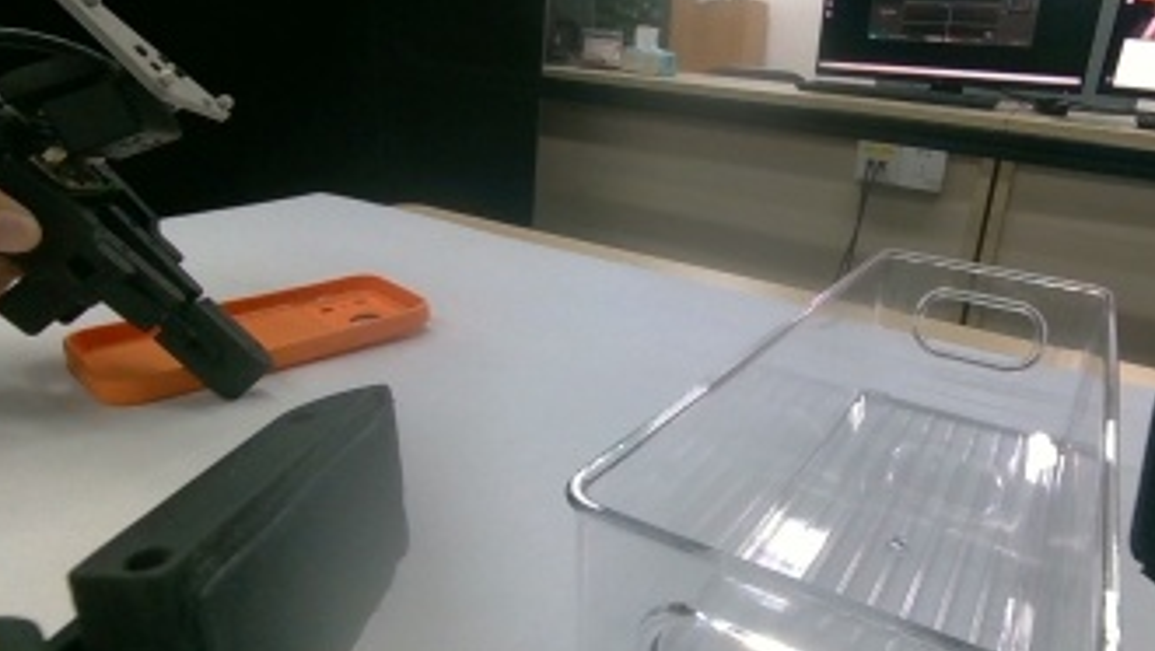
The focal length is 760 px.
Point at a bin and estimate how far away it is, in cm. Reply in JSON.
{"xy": [901, 519], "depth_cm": 28.0}
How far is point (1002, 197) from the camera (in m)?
1.446
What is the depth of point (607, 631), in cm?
14.8
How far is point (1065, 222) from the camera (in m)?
1.411
